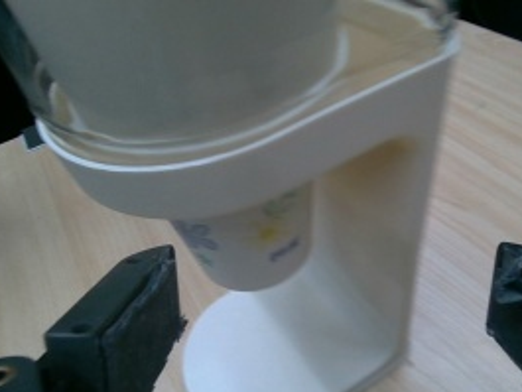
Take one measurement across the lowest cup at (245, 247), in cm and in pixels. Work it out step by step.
Physical size ≈ 4.5 cm
Edge pixels: (198, 260), (310, 230)
Apparent size = sqrt((310 - 198)^2 + (260 - 230)^2) = 116 px
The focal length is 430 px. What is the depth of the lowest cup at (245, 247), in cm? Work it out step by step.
Distance from the camera = focal length * physical size / apparent size = 430 * 4.5 / 116 = 16.7 cm
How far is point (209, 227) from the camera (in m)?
0.14
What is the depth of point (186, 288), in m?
0.31
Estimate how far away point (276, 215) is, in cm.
14.8
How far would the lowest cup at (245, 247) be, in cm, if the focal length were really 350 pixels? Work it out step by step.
Distance from the camera = focal length * physical size / apparent size = 350 * 4.5 / 116 = 13.6 cm
